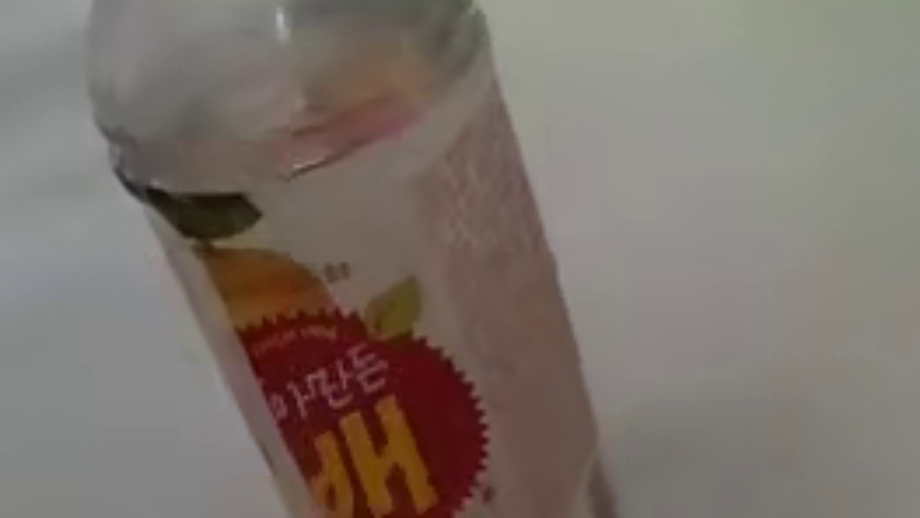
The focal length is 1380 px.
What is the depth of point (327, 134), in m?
0.207
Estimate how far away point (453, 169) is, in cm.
22.0
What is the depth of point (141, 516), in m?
0.368
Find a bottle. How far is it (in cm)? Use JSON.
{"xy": [362, 236], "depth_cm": 21.7}
